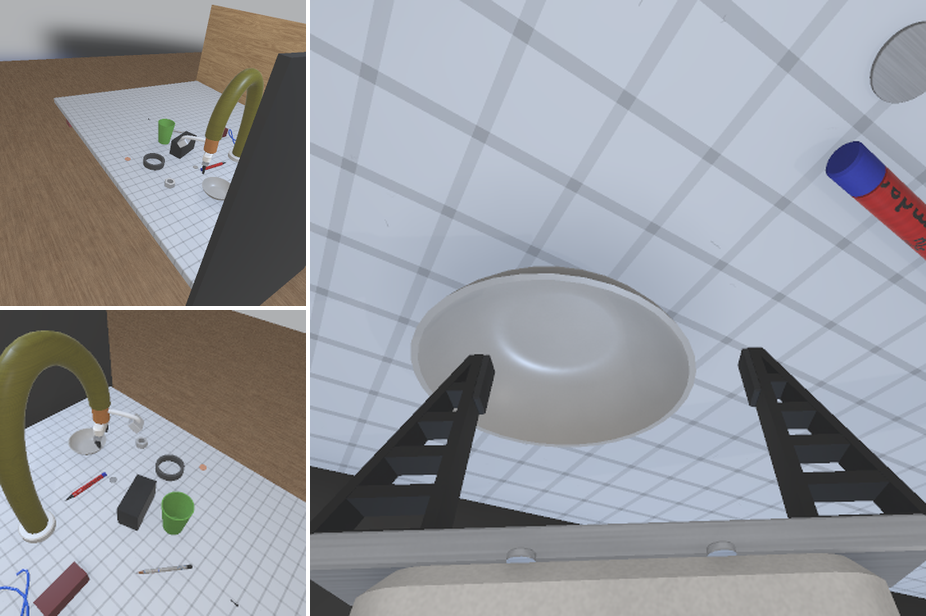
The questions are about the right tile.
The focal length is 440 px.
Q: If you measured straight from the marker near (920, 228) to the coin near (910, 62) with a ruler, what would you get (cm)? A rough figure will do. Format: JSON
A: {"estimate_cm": 6}
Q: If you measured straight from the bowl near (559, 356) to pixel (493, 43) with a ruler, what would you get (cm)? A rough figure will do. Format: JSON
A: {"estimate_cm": 15}
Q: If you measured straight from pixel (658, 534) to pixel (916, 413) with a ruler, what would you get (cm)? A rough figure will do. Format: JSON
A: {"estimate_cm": 28}
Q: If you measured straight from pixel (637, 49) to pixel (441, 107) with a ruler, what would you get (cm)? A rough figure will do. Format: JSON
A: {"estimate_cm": 7}
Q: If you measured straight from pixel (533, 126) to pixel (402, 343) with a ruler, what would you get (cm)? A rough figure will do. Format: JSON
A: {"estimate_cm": 14}
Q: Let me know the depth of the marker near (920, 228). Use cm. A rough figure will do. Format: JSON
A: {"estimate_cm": 17}
